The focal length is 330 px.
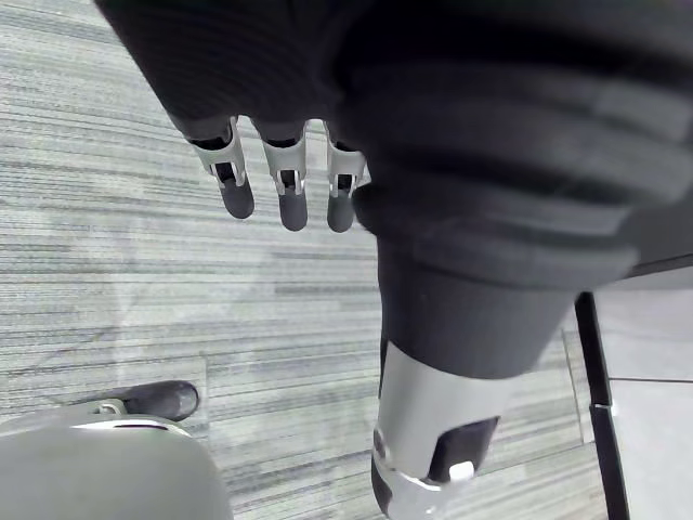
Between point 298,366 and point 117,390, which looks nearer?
point 117,390

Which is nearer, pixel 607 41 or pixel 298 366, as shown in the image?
pixel 607 41

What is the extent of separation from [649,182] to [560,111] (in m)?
0.016

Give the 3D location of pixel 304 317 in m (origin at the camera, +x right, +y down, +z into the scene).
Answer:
(-0.103, 0.099, 0.659)

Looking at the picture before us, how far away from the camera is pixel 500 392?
61 millimetres

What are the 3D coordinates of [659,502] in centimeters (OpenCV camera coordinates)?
(77.3, 59.4, 80.2)

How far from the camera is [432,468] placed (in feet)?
0.220

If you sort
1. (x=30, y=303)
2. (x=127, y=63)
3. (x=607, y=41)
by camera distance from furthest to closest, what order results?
(x=127, y=63) → (x=30, y=303) → (x=607, y=41)

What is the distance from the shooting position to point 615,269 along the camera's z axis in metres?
0.050

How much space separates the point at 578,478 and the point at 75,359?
123.5cm

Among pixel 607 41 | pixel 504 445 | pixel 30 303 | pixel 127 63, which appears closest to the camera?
pixel 607 41

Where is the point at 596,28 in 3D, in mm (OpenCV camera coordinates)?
(25, -25, 34)

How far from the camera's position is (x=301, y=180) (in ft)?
0.560

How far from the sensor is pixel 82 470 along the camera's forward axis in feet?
0.624

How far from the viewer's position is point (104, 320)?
1.707 feet

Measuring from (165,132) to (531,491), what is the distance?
117.8cm

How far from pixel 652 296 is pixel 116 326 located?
1.191 m

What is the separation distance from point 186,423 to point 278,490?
0.206 m

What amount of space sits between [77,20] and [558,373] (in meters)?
1.390

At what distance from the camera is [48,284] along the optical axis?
1.635 ft

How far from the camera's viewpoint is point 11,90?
0.518 meters

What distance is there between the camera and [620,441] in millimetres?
891
